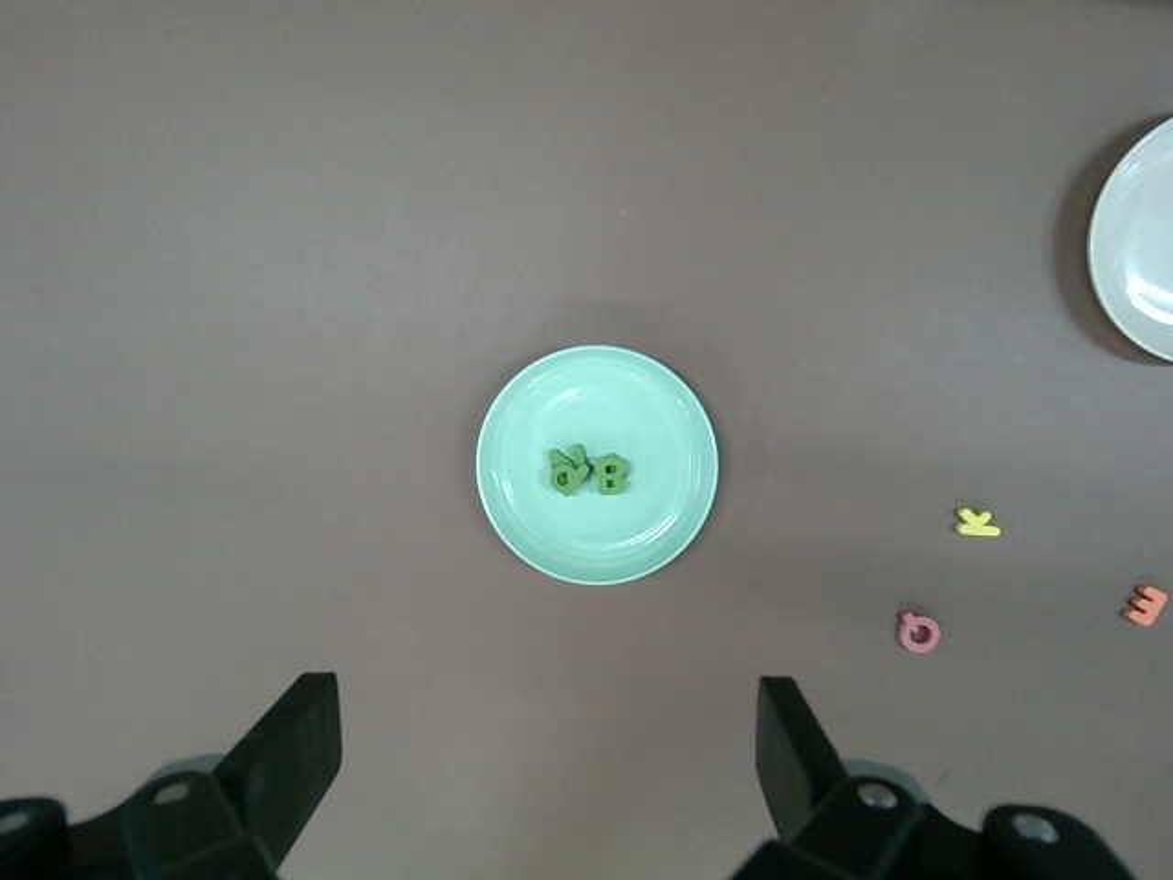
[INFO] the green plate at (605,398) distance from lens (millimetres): 601
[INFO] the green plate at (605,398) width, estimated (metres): 0.199
